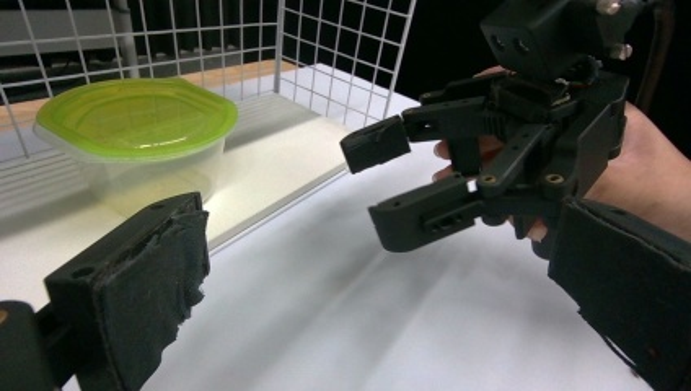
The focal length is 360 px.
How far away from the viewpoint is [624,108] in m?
0.17

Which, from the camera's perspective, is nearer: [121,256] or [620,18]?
[121,256]

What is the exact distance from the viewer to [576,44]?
0.509 feet

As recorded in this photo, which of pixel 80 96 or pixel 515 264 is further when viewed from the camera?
pixel 515 264

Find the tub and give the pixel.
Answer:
[134,136]

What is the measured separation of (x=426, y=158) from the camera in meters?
0.40

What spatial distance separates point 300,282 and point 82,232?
0.14 meters

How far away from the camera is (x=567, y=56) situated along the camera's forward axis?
0.16 m

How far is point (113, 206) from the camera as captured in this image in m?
0.23

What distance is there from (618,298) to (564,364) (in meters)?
0.19

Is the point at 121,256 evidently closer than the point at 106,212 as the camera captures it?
Yes

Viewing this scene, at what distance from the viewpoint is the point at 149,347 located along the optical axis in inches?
2.61

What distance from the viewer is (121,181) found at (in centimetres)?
20.6

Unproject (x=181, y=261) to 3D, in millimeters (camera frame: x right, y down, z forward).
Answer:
(-35, 14, 76)

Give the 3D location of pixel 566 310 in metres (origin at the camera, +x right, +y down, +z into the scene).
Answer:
(0.160, 0.083, 0.255)

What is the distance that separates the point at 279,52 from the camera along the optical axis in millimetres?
421

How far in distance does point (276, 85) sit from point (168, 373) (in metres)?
0.35

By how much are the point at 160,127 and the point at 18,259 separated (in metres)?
0.10
